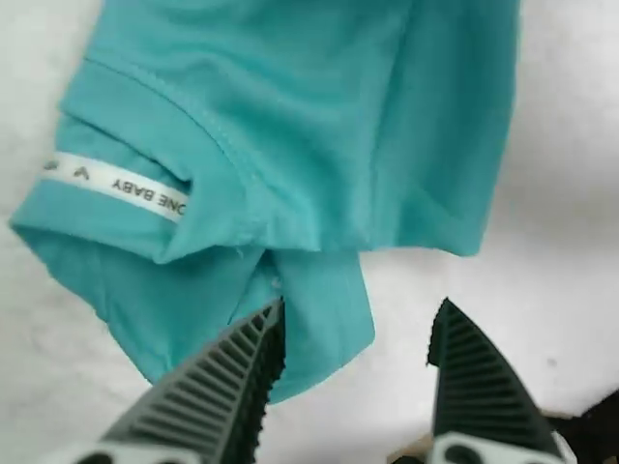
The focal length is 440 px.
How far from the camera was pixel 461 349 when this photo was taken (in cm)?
10.3

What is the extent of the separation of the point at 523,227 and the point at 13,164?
218 mm

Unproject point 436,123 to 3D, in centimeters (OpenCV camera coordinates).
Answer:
(4.9, -4.3, 17.3)

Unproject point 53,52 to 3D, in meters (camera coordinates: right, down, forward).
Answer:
(-0.095, -0.067, 0.162)

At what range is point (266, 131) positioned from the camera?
174 mm

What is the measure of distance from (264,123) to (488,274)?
0.123m

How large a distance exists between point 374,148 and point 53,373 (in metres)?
0.199

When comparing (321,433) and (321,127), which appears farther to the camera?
(321,433)

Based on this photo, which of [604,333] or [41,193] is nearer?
[41,193]

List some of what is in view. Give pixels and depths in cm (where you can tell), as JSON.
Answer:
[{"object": "table", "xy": [566, 243], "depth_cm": 19.7}, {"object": "teal shirt", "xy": [291, 116], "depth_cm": 16.9}, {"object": "white label strip", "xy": [117, 185]}]

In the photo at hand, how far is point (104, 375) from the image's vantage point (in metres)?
0.229

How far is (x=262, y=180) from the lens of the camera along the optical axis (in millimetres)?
180

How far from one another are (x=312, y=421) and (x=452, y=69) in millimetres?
192

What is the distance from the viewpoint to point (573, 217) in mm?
191

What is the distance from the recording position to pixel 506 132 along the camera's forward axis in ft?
0.566

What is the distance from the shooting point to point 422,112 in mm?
171

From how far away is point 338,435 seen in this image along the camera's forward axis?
0.817 ft

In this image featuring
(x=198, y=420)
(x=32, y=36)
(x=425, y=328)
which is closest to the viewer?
(x=198, y=420)
